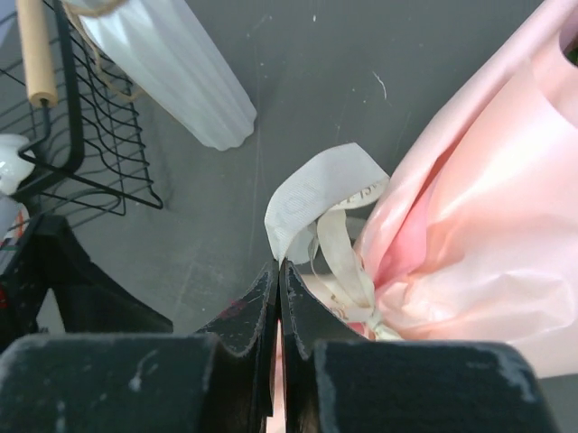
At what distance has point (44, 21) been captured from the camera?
296 millimetres

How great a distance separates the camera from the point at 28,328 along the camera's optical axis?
204mm

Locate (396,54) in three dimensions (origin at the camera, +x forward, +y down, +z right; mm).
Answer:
(416, -196, 128)

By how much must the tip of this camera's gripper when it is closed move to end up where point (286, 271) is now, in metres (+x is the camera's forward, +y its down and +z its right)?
(-0.023, -0.002, 0.003)

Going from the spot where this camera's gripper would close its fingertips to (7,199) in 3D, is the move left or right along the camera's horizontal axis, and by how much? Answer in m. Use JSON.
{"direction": "left", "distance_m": 0.124}

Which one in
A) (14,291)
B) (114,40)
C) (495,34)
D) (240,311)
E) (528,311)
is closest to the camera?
(240,311)

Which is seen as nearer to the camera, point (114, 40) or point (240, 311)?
point (240, 311)

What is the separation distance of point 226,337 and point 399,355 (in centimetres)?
4.7

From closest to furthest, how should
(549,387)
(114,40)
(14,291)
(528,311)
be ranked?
(14,291) < (528,311) < (114,40) < (549,387)

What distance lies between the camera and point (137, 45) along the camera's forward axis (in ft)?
0.879

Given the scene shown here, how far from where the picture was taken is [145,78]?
0.986 feet

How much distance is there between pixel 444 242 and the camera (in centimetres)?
27.7

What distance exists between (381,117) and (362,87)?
0.156 feet

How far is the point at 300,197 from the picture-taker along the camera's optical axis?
15.6 centimetres

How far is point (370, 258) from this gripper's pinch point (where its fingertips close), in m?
0.165

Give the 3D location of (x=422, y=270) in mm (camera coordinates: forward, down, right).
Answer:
(286, 41, 108)

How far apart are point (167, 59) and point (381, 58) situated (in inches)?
10.06

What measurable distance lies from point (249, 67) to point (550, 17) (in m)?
0.330

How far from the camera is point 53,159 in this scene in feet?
1.655

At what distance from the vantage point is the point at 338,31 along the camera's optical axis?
1.461 feet

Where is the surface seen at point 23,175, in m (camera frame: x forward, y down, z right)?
(0.490, -0.062, -0.373)

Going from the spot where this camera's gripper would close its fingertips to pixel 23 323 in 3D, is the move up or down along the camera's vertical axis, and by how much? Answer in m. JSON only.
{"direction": "down", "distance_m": 0.039}

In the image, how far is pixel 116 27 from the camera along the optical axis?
25.4 centimetres

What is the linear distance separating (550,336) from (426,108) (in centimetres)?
25.5

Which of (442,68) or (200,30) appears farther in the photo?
(442,68)

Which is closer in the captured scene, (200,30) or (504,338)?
(504,338)

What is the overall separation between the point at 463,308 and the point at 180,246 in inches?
12.31
